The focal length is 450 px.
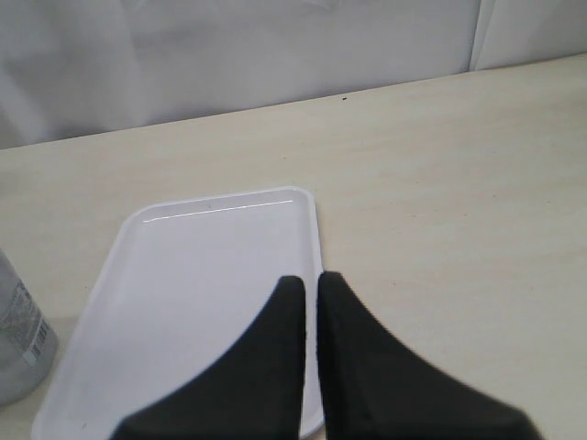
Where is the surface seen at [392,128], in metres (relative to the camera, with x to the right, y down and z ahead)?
(0.121, -0.090, 0.552)

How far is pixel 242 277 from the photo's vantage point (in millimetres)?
382

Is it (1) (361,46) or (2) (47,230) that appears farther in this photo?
(1) (361,46)

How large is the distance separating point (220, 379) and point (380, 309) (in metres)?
0.276

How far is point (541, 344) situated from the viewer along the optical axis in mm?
290

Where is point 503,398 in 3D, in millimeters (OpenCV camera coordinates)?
(122, 114, 265)

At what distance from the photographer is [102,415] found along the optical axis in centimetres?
29.5

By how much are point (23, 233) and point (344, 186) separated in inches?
13.49

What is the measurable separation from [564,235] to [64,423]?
1.275 feet

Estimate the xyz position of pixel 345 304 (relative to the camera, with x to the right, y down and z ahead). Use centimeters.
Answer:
(1.1, 2.2, 9.6)

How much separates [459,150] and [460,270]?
184mm

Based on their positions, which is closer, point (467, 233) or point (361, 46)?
point (467, 233)

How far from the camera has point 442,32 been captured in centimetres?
61.0

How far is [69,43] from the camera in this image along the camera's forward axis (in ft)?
1.978

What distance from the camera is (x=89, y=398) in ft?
1.006

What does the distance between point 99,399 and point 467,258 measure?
0.935ft

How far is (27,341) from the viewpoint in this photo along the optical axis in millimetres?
313

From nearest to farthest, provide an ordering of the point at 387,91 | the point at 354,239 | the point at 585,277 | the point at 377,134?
the point at 585,277
the point at 354,239
the point at 377,134
the point at 387,91

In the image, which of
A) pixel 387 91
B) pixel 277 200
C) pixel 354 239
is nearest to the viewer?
pixel 354 239

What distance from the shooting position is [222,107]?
0.672 metres

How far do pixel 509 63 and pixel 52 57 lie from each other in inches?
24.79

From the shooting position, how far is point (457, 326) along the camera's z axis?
0.308 meters

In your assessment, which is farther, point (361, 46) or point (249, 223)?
point (361, 46)
